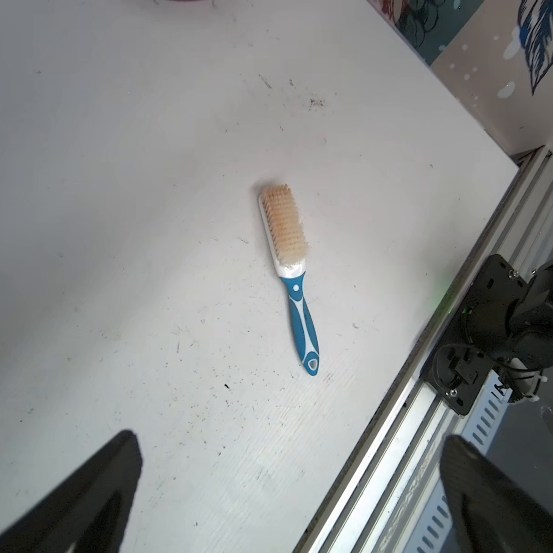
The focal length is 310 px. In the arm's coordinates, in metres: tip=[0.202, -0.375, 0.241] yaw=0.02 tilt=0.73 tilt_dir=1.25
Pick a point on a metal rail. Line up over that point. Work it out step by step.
Metal rail: at (407, 432)
Spot straight below the gripper: (227, 375)
Error right in the image ≈ 0.204 m
Error up in the image ≈ -0.065 m
Image right, in the arm's axes = (cos(yaw), sin(yaw)) = (cos(0.02), sin(0.02)) = (1.000, 0.020)
Image up, in the arm's axes = (-sin(yaw), cos(yaw)) = (-0.020, 1.000)
Move = error right × image right + error up × image up = 0.204 × (1.000, 0.020) + (-0.065) × (-0.020, 1.000) = (0.205, -0.061) m
New position = tip + move = (0.202, -0.375) + (0.205, -0.061) = (0.407, -0.436) m
Length of the move = √(0.205² + (-0.061)²) = 0.214 m
Lined up before the move (within 0.02 m)? 0.214 ≥ 0.02, so no
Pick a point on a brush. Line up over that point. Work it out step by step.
Brush: at (290, 254)
Spot straight below the gripper: (227, 375)
Error right in the image ≈ 0.055 m
Error up in the image ≈ 0.111 m
Image right, in the arm's axes = (cos(yaw), sin(yaw)) = (cos(0.02), sin(0.02)) = (1.000, 0.020)
Image up, in the arm's axes = (-sin(yaw), cos(yaw)) = (-0.020, 1.000)
Move = error right × image right + error up × image up = 0.055 × (1.000, 0.020) + 0.111 × (-0.020, 1.000) = (0.053, 0.112) m
New position = tip + move = (0.202, -0.375) + (0.053, 0.112) = (0.255, -0.263) m
Length of the move = √(0.053² + 0.112²) = 0.124 m
Lined up before the move (within 0.02 m)? 0.124 ≥ 0.02, so no
